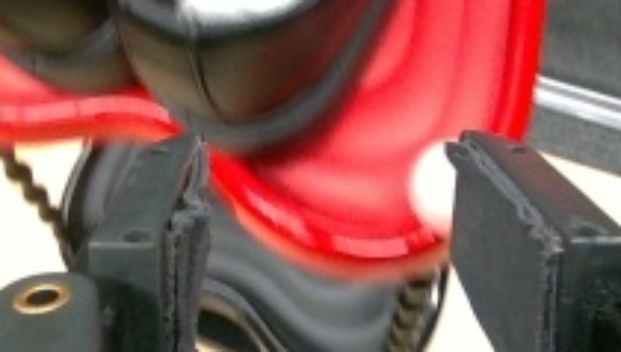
Query: What depth would a depth sensor at the camera report for the spot at pixel (x=356, y=350)?
A. 0.437 metres
B. 0.688 metres
Result: A. 0.437 metres
Query: Looking at this photo, what's the depth of the spot at pixel (x=575, y=69)?
A. 2.701 metres
B. 1.365 metres
Result: B. 1.365 metres
Query: What depth would a depth sensor at the camera report for the spot at pixel (x=518, y=297)?
A. 0.080 metres
B. 0.037 metres
Result: A. 0.080 metres
